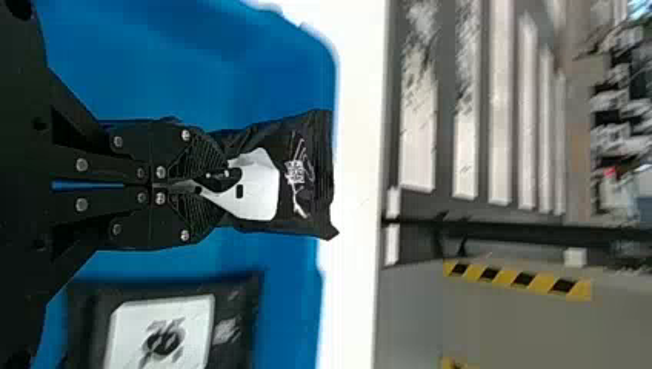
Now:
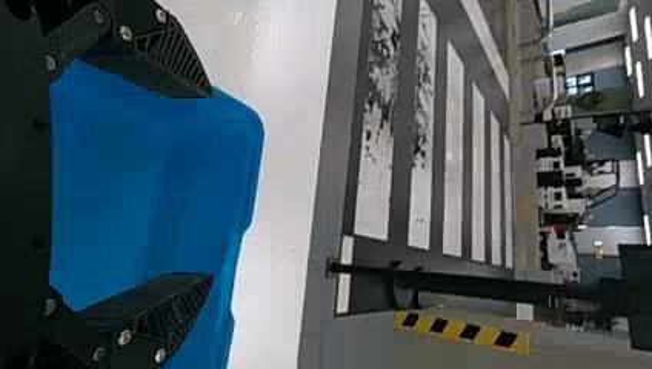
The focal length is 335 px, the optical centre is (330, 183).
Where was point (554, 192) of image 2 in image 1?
[609, 133]
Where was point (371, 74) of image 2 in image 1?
[408, 15]
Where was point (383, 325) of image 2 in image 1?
[432, 274]
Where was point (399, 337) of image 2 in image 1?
[449, 285]
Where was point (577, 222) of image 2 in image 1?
[634, 164]
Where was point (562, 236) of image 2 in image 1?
[617, 179]
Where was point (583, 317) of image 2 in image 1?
[638, 262]
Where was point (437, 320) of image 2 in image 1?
[488, 268]
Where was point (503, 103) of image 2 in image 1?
[554, 35]
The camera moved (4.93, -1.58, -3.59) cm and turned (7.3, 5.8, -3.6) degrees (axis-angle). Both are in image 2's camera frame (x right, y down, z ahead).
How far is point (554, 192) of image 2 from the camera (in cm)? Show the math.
Match in image 1: (609, 133)
Lens distortion: small
Without the rotation = (609, 133) rotated by (-7.3, -5.8, 3.6) degrees = (555, 193)
Parallax in x = 555 - 554 = 1 px, too small to triangulate
Depth by eye ≈ 697.2 cm
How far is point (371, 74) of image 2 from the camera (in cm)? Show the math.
Match in image 1: (408, 15)
Lens distortion: small
Without the rotation = (408, 15) rotated by (-7.3, -5.8, 3.6) degrees = (378, 72)
Parallax in x = 378 - 371 = 7 px, too small to triangulate
Depth by eye ≈ 221.0 cm
